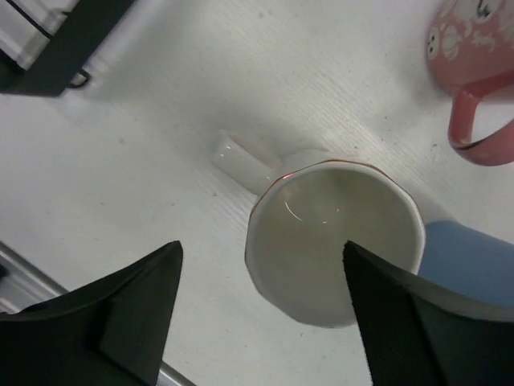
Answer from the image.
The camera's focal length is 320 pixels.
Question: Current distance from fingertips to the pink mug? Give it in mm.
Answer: About 155 mm.

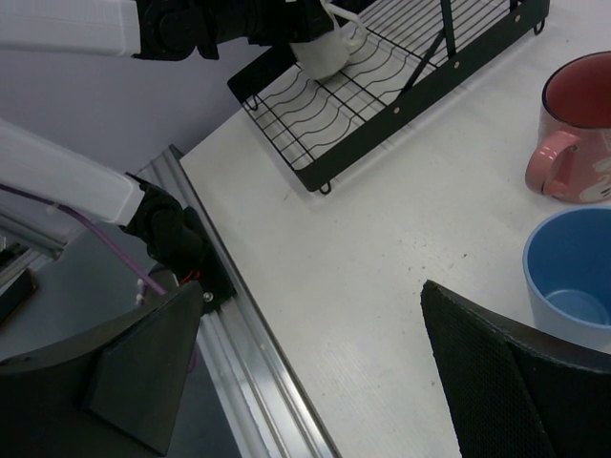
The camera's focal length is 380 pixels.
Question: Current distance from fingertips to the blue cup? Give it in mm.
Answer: About 244 mm.

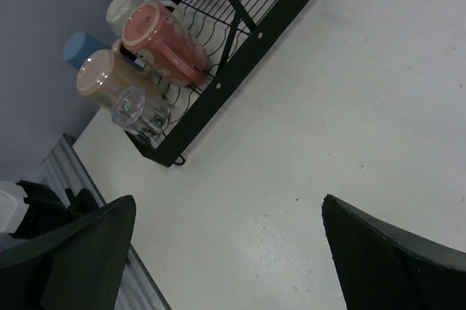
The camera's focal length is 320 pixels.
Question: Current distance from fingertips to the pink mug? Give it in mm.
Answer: About 371 mm.

